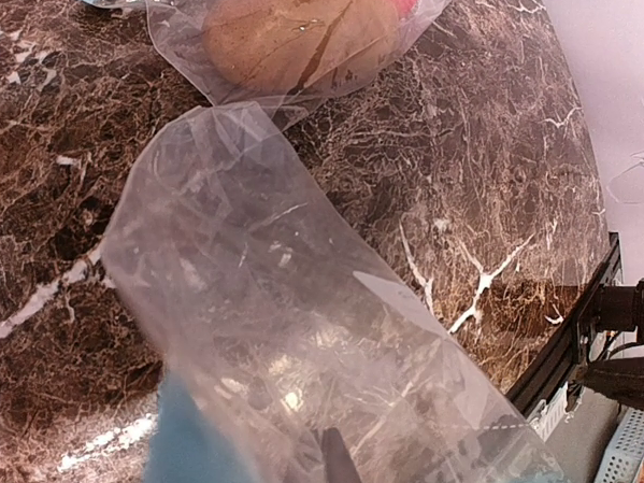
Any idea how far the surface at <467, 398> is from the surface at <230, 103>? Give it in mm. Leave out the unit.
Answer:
249
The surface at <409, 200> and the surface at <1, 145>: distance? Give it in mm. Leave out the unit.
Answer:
217
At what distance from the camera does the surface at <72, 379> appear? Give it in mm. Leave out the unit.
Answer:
119
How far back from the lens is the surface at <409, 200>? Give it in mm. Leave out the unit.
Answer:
222
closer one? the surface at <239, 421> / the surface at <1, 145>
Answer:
surface at <1, 145>
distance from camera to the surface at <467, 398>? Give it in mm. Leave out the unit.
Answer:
244
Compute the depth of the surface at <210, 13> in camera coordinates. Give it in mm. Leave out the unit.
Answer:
128
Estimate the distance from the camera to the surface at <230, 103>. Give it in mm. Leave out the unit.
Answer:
133
